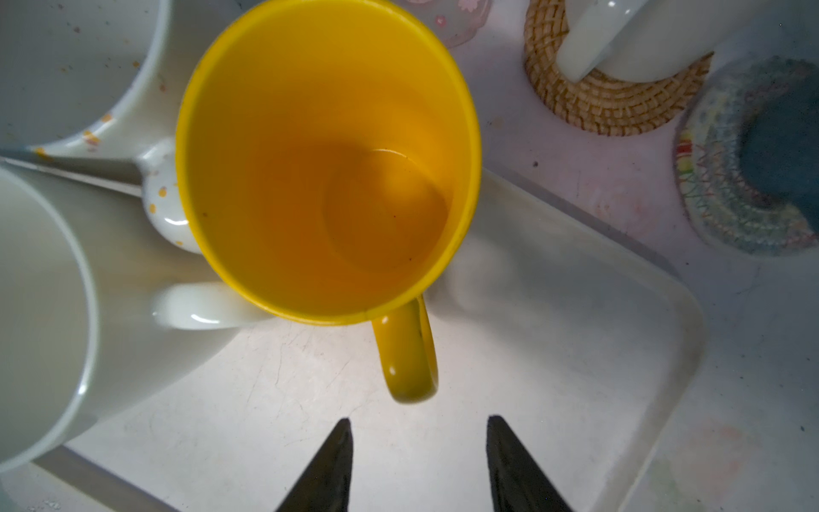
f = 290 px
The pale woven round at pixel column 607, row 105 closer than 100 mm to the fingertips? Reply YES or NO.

NO

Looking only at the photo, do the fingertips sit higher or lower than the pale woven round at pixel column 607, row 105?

lower

